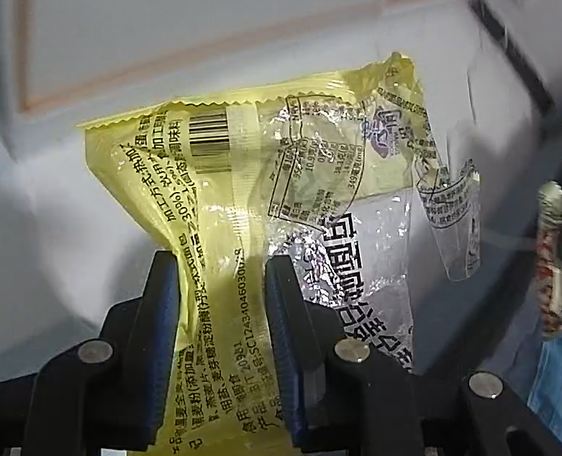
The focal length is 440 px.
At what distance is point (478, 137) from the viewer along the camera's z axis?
1092 mm

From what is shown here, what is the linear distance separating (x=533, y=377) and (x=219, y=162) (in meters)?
0.424

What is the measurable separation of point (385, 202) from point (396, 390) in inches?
2.78

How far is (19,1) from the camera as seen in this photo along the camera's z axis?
0.283m

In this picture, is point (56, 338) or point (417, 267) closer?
point (56, 338)

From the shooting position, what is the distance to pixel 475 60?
4.079 ft

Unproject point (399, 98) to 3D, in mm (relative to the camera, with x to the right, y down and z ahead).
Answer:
(37, -38, 128)

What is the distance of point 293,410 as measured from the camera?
7.7 centimetres

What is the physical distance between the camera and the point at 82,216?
0.580 metres

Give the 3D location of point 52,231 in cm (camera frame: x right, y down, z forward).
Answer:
(-31.1, 1.2, 55.3)

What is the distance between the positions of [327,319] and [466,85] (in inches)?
49.63

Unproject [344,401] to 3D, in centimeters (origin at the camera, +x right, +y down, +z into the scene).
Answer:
(1.3, 3.3, 7.9)

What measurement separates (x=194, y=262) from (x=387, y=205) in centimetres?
6.1

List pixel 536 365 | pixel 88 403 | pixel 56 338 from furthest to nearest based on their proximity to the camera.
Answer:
pixel 536 365
pixel 56 338
pixel 88 403

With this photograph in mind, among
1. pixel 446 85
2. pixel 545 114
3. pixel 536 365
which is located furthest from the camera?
pixel 545 114

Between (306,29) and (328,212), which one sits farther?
(306,29)

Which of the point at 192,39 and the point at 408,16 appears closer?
the point at 192,39

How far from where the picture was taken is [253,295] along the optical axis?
0.399 feet

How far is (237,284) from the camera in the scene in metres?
0.120

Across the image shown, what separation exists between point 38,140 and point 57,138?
3.8 centimetres

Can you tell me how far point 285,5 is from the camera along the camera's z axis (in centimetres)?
62.2

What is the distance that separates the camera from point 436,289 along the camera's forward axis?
2.653 ft

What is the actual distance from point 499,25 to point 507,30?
0.034 m
